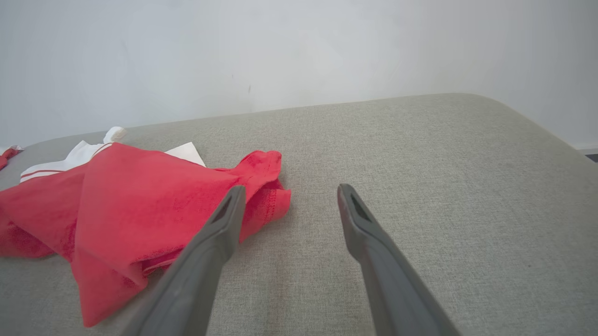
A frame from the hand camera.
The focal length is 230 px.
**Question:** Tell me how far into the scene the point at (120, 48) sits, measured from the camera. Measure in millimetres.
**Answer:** It's roughly 511 millimetres from the lens.

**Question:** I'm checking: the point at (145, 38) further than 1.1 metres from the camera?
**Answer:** No.

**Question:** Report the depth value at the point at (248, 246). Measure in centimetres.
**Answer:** I'd say 20.0 centimetres.

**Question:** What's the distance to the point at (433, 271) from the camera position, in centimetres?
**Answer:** 17.2 centimetres.

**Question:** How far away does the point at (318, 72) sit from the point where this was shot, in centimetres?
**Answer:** Maybe 53.9 centimetres.

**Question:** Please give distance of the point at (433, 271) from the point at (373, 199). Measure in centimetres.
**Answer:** It's about 7.9 centimetres.

